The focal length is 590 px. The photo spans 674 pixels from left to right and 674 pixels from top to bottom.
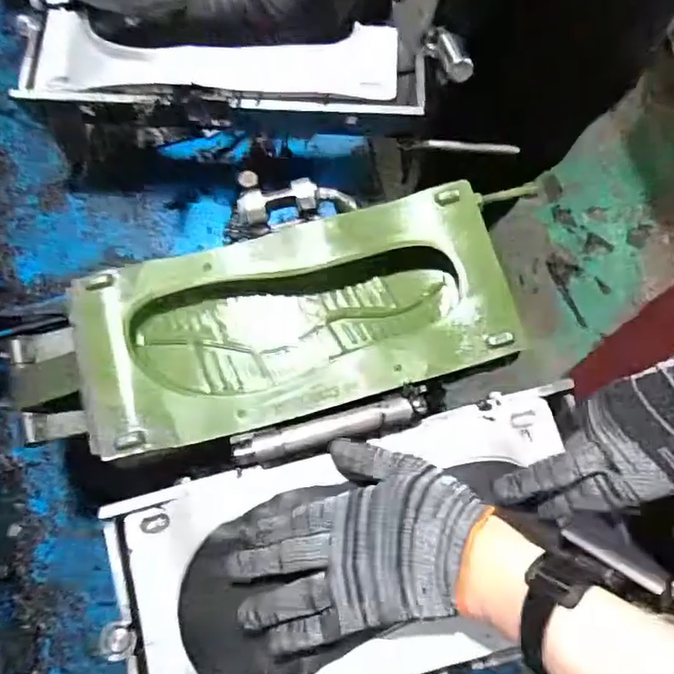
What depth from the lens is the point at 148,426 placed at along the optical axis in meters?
0.484

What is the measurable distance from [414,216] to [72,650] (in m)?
0.569

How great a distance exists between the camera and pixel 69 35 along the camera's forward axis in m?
0.626

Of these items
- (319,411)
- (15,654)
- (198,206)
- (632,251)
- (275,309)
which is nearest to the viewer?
(319,411)

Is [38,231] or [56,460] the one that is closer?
[56,460]

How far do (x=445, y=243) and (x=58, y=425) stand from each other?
38.4 centimetres

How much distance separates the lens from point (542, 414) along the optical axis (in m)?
0.497

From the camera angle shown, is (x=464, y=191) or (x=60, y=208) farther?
(x=60, y=208)

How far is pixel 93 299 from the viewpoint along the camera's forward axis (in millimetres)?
513

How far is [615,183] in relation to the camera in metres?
1.500

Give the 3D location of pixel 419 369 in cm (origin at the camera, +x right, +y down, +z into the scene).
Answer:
(7.1, 2.8, 50.4)

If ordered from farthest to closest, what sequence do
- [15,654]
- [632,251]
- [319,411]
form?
[632,251] → [15,654] → [319,411]

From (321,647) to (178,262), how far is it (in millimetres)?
340

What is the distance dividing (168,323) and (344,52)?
330mm

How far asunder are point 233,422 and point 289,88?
335 millimetres

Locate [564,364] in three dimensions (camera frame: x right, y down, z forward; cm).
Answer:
(55.7, 6.8, 143.7)

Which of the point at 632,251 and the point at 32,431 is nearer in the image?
the point at 32,431

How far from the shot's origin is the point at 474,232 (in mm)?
533

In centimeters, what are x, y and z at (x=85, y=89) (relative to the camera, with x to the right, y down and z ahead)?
(-25.8, -25.3, 60.1)

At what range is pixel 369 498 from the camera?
0.437 meters

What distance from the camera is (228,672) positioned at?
0.441 m

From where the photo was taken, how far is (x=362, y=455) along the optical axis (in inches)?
18.10

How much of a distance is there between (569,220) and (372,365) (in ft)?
3.880
